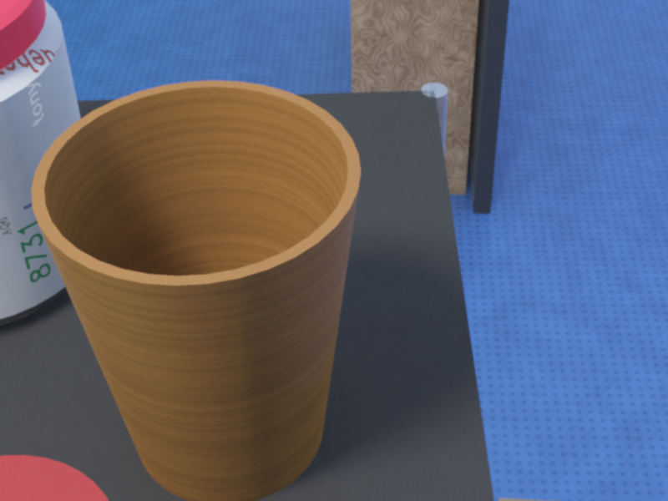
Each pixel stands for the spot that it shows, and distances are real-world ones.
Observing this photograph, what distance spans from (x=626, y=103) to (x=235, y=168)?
8.495 feet

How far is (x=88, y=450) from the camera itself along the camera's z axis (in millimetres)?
337

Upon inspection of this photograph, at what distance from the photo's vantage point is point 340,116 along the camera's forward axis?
0.457m

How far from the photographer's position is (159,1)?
3.192 meters

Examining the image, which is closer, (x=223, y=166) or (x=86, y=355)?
(x=223, y=166)

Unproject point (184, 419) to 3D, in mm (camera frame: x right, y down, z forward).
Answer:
(-37, 42, 289)

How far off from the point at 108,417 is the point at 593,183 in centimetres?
231.3

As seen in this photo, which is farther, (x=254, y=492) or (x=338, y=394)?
(x=338, y=394)

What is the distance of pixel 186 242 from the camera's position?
330 mm

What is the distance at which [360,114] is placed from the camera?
458 mm

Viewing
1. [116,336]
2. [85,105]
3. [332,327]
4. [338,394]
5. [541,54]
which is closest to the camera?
[116,336]

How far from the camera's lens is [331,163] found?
294mm

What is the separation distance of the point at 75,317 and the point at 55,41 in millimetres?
91

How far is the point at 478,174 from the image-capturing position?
2.416 meters

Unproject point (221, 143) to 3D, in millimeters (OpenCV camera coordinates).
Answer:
(-30, -29, 314)

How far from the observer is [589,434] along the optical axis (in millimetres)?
2039

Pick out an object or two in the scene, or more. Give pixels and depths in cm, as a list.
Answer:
- cup (205, 207): 32.5 cm

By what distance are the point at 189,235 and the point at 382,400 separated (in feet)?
0.252
